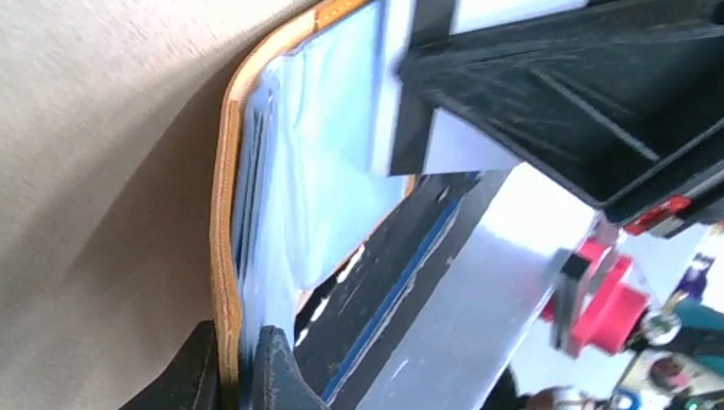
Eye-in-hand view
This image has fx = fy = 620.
**Question:** From the camera, how far is the point at column 656, row 59?
**Answer:** Depth: 183mm.

**Question:** For this image, determine the depth of the point at column 498, row 357.
**Answer:** It's about 684mm away.

**Question:** Range to the point at column 74, row 315?
**Answer:** The point at column 74, row 315 sits about 142mm away.

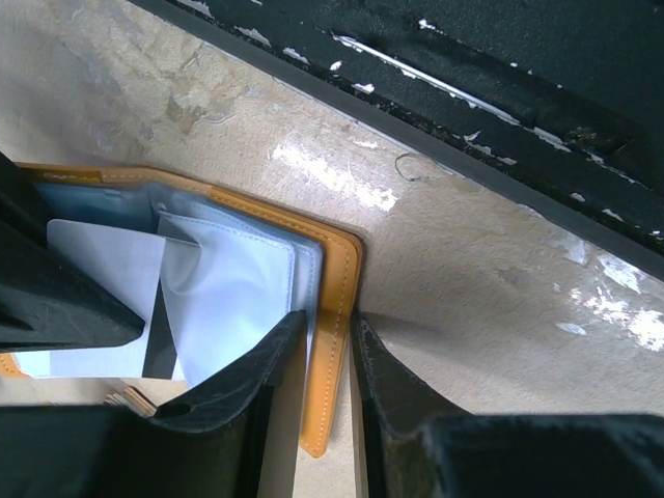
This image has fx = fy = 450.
**Question:** From the camera, how far is the point at column 489, row 343?
**Answer:** Depth: 132mm.

**Question:** For this image, determine the depth of the point at column 544, row 218.
**Answer:** It's about 109mm away.

**Question:** Range to the point at column 115, row 327?
**Answer:** The point at column 115, row 327 sits about 162mm away.

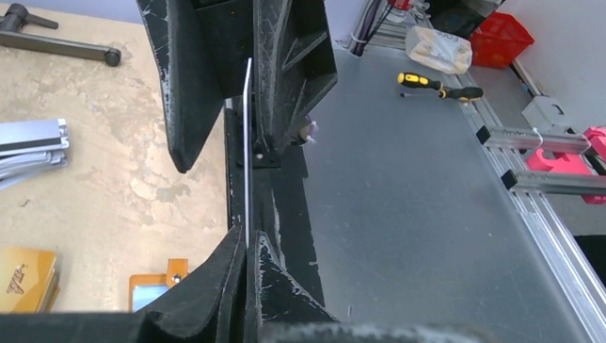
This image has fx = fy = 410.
**Question:** From the camera, how far is the point at column 340, row 37?
**Answer:** Depth: 915mm.

**Question:** For this image, determine the depth of the point at column 447, row 103.
**Answer:** It's about 886mm away.

**Question:** Range to the point at column 326, row 38?
**Answer:** The point at column 326, row 38 sits about 195mm away.

